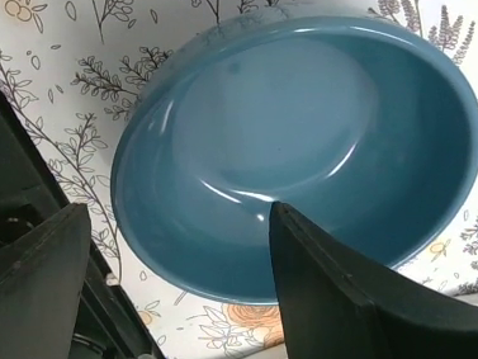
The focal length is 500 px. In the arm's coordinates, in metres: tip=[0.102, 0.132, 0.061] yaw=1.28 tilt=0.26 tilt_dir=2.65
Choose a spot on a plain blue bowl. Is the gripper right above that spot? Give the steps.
Plain blue bowl: at (310, 156)
Spot straight below the gripper: (173, 138)
Gap right in the picture ~ 0.053 m
Gap up in the picture ~ -0.014 m
Picture right, in the arm's axes = (cos(yaw), sin(yaw)) = (cos(1.28), sin(1.28)) = (0.287, 0.958)
Picture up, in the arm's axes = (-sin(yaw), cos(yaw)) = (-0.958, 0.287)
Move = gap right * picture right + gap up * picture up = 0.053 * (0.287, 0.958) + (-0.014) * (-0.958, 0.287) = (0.029, 0.047) m
Goal = tip + move = (0.102, 0.132) + (0.029, 0.047) = (0.131, 0.179) m
Length of the move = sqrt(0.029**2 + 0.047**2) = 0.055 m
Lined up (within 0.02 m)? 0.055 >= 0.02, so no
